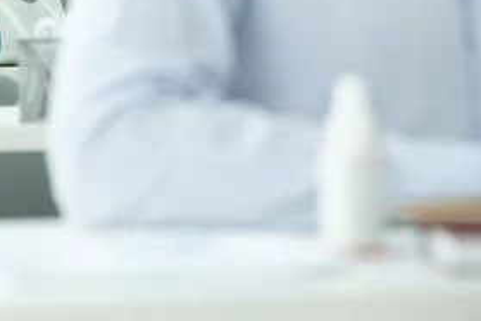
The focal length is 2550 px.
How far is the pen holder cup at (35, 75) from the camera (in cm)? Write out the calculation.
Opposite edges: (37, 38), (37, 121)
Physical size ≈ 10.8 cm
Apparent size = 121 - 38 = 83 px
Depth = focal length · physical size / apparent size = 2550 · 10.8 / 83 = 331.8 cm
